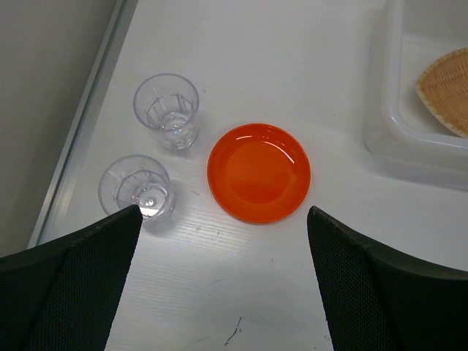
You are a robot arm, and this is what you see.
To place the orange plate at (259, 167) at the woven basket tray at (442, 85), the robot would have to move it horizontally to the right in the image.
In this shot, the vertical image direction of the woven basket tray at (442, 85) with respect to the orange plate at (259, 167) is up.
